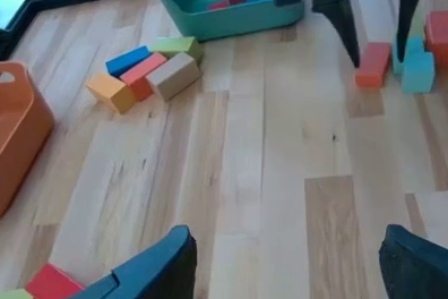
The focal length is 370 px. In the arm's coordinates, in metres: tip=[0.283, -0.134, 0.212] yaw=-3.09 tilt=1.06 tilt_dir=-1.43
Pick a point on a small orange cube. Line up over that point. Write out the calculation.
Small orange cube: pixel (371, 70)
Where the gripper would land: below the image
Error right in the image ≈ 0.100 m
Error up in the image ≈ 0.308 m
Image right, in the arm's axes = (cos(yaw), sin(yaw)) = (cos(-3.09), sin(-3.09)) = (-0.999, -0.052)
Image up, in the arm's axes = (-sin(yaw), cos(yaw)) = (0.052, -0.999)
Move = error right * image right + error up * image up = 0.100 * (-0.999, -0.052) + 0.308 * (0.052, -0.999) = (-0.084, -0.313) m
Goal = tip + move = (0.283, -0.134) + (-0.084, -0.313) = (0.199, -0.447) m
Length of the move = sqrt((-0.084)^2 + (-0.313)^2) = 0.324 m
Lined up before the move (within 0.02 m)? 0.324 >= 0.02, so no
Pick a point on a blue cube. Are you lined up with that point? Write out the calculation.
Blue cube: pixel (414, 43)
Where the gripper would land: below the image
Error right in the image ≈ 0.149 m
Error up in the image ≈ 0.325 m
Image right, in the arm's axes = (cos(yaw), sin(yaw)) = (cos(-3.09), sin(-3.09)) = (-0.999, -0.052)
Image up, in the arm's axes = (-sin(yaw), cos(yaw)) = (0.052, -0.999)
Move = error right * image right + error up * image up = 0.149 * (-0.999, -0.052) + 0.325 * (0.052, -0.999) = (-0.132, -0.332) m
Goal = tip + move = (0.283, -0.134) + (-0.132, -0.332) = (0.151, -0.466) m
Length of the move = sqrt((-0.132)^2 + (-0.332)^2) = 0.357 m
Lined up (within 0.02 m)? 0.357 >= 0.02, so no
